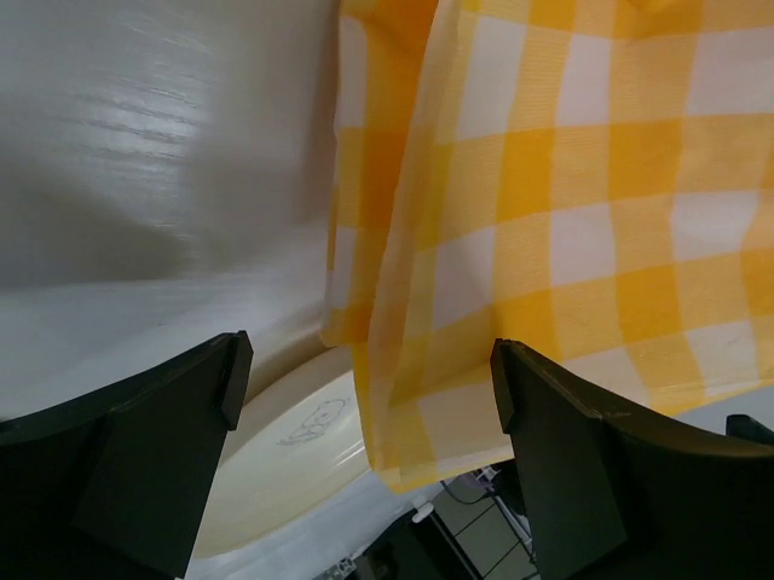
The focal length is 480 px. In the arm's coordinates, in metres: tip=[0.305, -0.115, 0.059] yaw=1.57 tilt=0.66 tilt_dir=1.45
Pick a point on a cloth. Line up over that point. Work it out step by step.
Cloth: at (554, 166)
Going straight down, the gripper lands at: (367, 347)
Gap right in the picture ≈ 0.070 m
Gap up in the picture ≈ 0.038 m
Picture right, in the arm's axes = (cos(yaw), sin(yaw)) = (cos(1.57), sin(1.57)) = (0.001, 1.000)
Picture up, in the arm's axes = (-sin(yaw), cos(yaw)) = (-1.000, 0.001)
Move = gap right × picture right + gap up × picture up = 0.070 × (0.001, 1.000) + 0.038 × (-1.000, 0.001) = (-0.038, 0.070) m
Goal = tip + move = (0.305, -0.115) + (-0.038, 0.070) = (0.267, -0.045) m
Length of the move = √((-0.038)² + 0.070²) = 0.080 m
Lined up before the move (within 0.02 m)? 0.080 ≥ 0.02, so no
